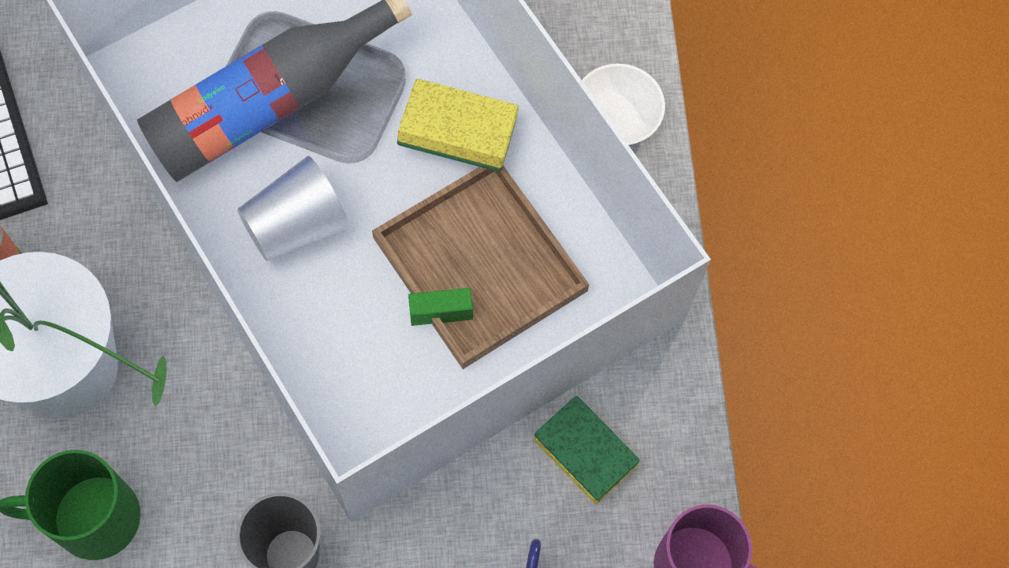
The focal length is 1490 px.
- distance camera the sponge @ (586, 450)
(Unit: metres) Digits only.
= 1.47
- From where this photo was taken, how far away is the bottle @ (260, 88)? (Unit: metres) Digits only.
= 1.52
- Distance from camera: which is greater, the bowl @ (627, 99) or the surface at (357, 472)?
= bowl @ (627, 99)
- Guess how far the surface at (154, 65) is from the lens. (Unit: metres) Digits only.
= 1.63
